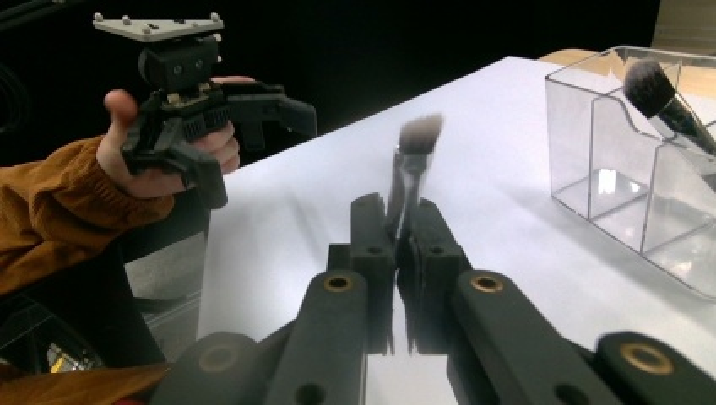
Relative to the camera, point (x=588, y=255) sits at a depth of twenty-four centimetres.
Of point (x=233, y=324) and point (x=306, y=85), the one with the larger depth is point (x=306, y=85).
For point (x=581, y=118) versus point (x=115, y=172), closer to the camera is point (x=581, y=118).
